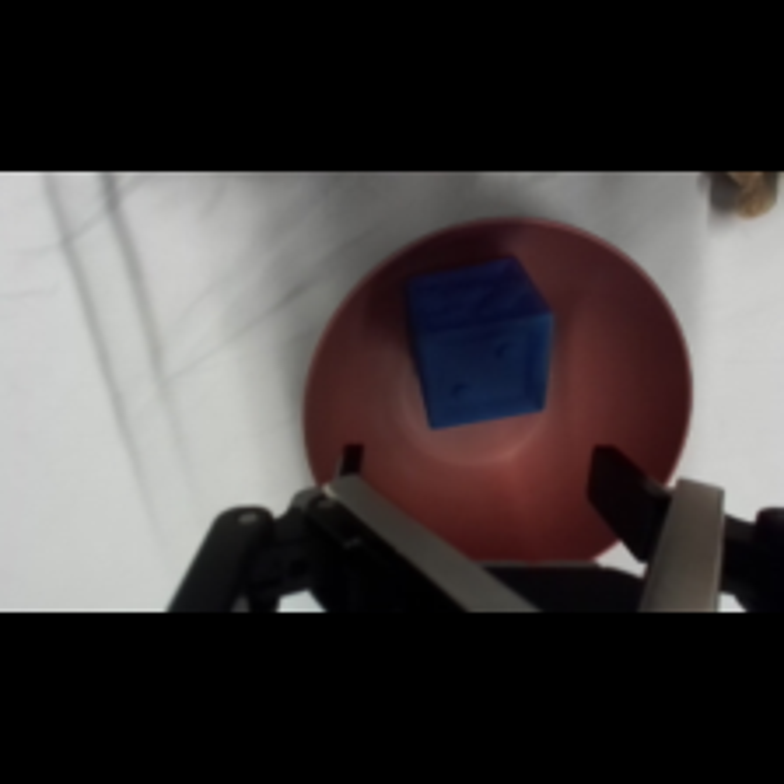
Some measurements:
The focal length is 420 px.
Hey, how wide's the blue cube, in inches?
2.2 inches
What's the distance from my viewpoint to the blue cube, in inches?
6.7 inches
